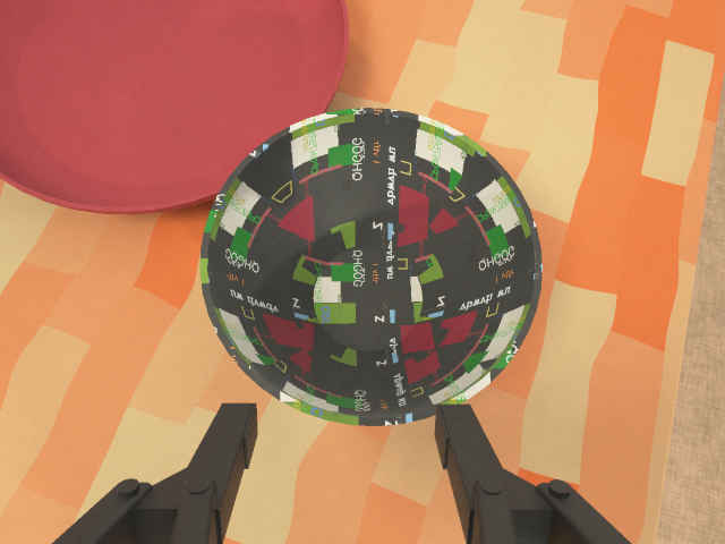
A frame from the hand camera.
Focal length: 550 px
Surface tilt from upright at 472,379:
17°
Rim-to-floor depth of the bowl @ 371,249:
6.0 cm
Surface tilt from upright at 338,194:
37°
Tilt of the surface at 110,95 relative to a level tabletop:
0°
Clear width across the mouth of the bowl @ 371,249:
12.7 cm
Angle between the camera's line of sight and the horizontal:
70°
